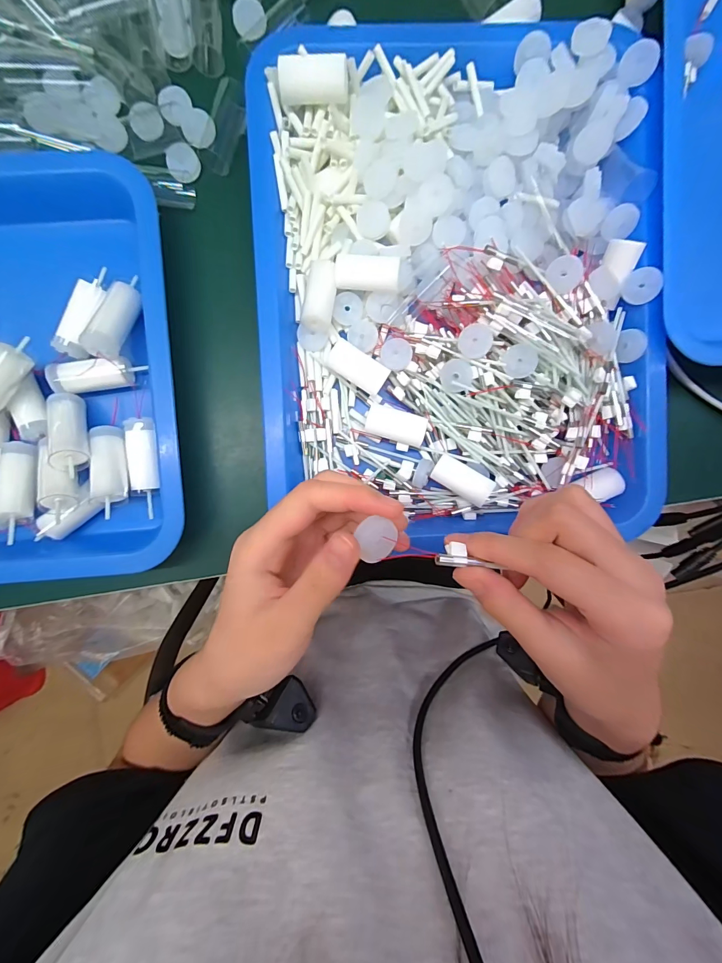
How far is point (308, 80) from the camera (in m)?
0.22
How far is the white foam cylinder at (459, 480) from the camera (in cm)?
25.5
